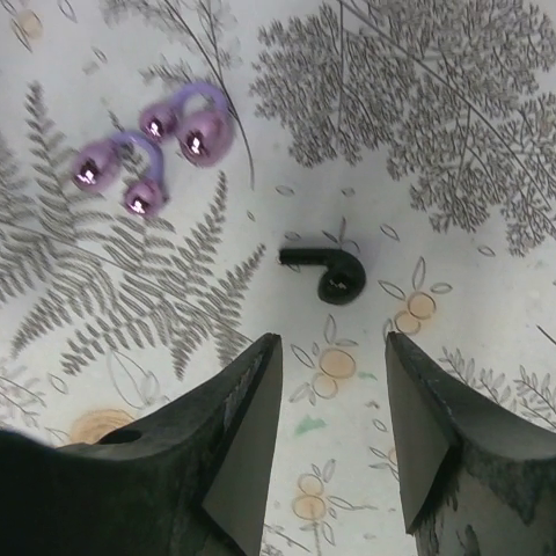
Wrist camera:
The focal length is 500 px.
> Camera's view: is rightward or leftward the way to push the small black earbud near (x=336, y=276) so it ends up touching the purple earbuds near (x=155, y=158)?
leftward
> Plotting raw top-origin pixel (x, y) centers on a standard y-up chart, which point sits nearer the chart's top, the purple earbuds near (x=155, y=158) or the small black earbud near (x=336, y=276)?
the small black earbud
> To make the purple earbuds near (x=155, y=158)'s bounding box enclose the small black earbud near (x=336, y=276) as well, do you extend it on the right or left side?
right
